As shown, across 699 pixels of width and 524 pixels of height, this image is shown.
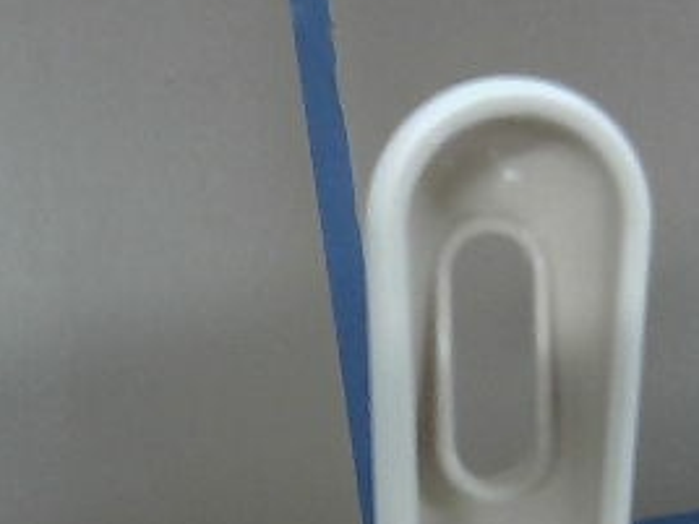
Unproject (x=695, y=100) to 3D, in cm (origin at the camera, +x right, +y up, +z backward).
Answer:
(9.1, 4.2, -31.9)

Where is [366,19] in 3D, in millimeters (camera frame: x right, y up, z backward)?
(5, 62, -317)

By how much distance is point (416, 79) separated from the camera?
0.315m

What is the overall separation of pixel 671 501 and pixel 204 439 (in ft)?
0.399

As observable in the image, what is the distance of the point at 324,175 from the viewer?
311 mm

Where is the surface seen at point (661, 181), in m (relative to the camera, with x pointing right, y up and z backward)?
(0.081, 0.021, -0.315)

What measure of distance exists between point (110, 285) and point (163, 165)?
0.108 ft

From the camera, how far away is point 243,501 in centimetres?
29.9

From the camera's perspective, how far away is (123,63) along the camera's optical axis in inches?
12.28

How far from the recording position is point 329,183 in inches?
12.22

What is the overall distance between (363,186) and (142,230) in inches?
2.24

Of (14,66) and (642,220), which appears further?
(14,66)

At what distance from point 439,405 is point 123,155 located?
0.584 feet

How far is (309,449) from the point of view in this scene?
0.990 feet

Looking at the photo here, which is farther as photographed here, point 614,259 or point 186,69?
point 186,69

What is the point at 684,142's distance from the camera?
1.040 ft

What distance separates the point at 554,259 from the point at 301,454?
167 millimetres

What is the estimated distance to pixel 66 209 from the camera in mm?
306

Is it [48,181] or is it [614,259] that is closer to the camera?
[614,259]

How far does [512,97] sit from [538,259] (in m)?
0.022

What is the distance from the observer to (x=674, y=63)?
1.051ft
